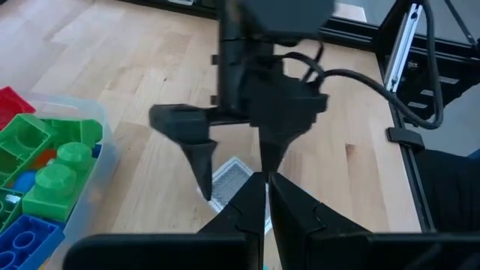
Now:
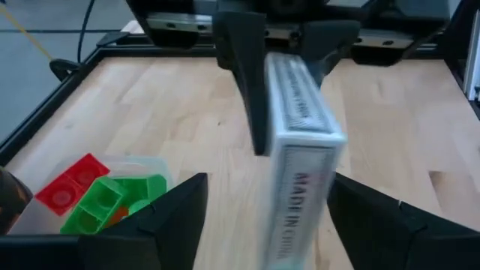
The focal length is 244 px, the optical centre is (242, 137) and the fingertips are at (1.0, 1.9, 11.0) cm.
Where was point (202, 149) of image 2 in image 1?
[146, 103]
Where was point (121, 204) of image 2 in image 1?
[49, 145]
